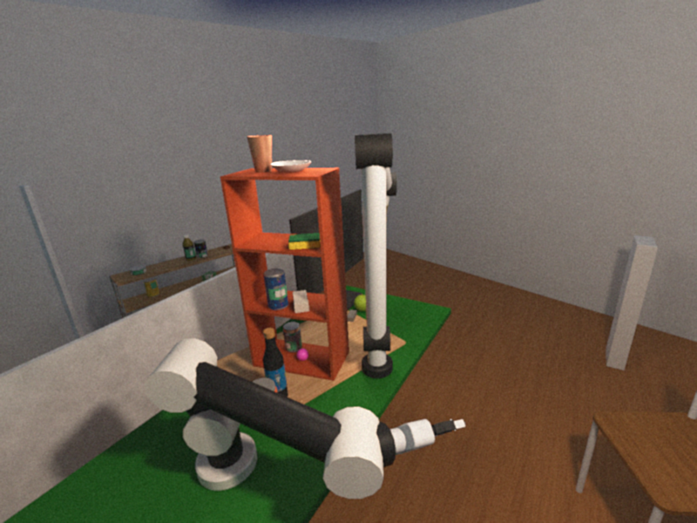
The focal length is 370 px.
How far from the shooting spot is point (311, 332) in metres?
1.449

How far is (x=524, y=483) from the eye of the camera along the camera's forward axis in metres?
1.806

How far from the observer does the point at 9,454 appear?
1.018 m

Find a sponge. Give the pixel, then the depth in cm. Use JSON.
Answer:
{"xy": [304, 241], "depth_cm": 105.9}

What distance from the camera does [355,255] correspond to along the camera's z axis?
177.4 cm

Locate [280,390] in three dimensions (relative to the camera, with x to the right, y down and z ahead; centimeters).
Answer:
(-20.2, 37.9, 108.5)

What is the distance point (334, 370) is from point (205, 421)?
0.465 m

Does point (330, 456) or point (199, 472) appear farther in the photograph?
point (199, 472)

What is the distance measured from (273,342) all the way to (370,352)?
318 mm

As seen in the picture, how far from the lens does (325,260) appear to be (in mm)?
1028

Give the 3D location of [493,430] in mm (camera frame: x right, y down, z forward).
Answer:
(835, 970, 2114)

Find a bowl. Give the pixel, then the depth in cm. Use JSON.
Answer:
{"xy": [291, 167], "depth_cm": 100.2}

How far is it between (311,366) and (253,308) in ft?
0.903

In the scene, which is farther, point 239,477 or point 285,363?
point 285,363

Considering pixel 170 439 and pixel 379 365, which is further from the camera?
pixel 379 365

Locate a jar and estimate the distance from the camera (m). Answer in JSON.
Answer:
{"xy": [292, 337], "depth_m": 1.284}

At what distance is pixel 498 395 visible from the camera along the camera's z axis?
237.0cm

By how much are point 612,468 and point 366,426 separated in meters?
1.883

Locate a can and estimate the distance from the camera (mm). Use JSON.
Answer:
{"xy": [275, 288], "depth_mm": 1138}

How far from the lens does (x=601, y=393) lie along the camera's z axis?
2341mm

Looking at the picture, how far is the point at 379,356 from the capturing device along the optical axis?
1.167 m
